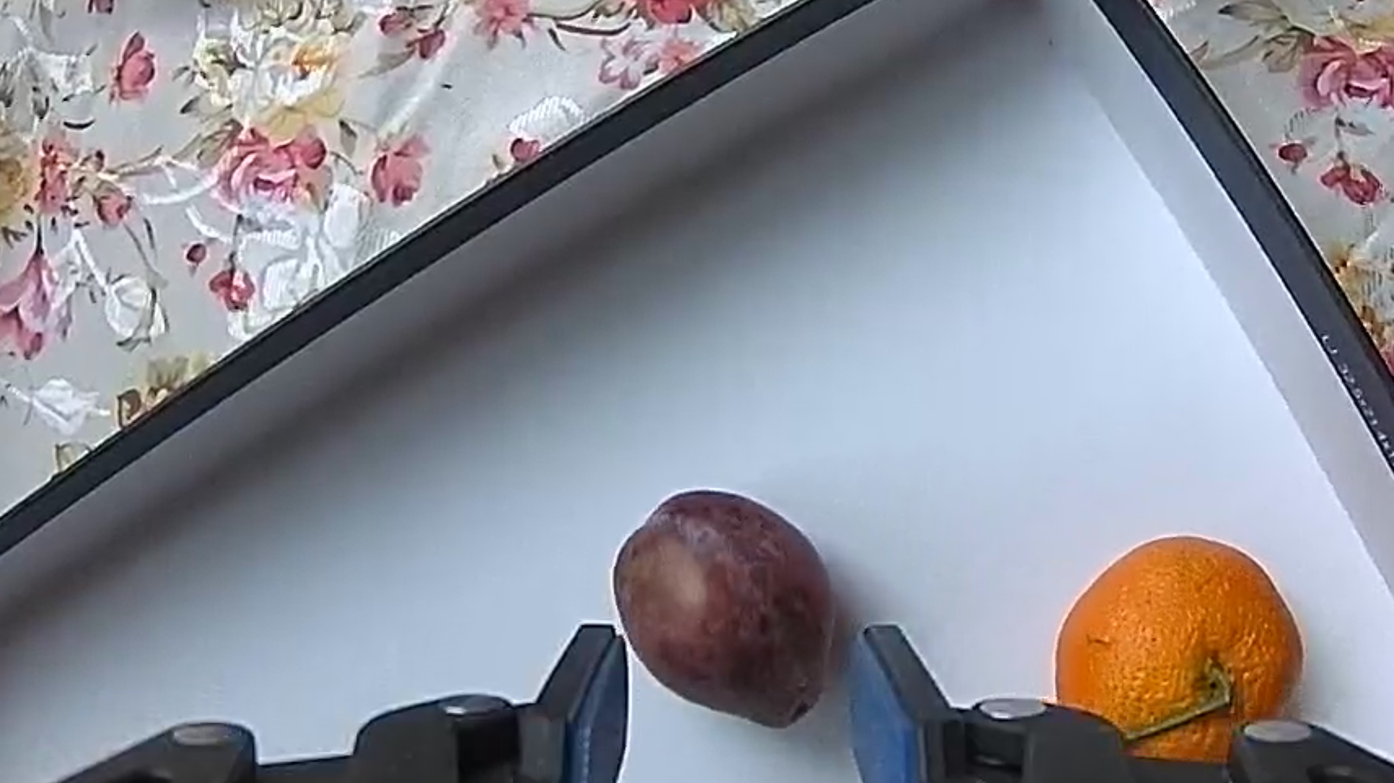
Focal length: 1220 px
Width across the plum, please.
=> 43 mm
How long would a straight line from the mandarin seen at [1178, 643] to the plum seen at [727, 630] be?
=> 73 mm
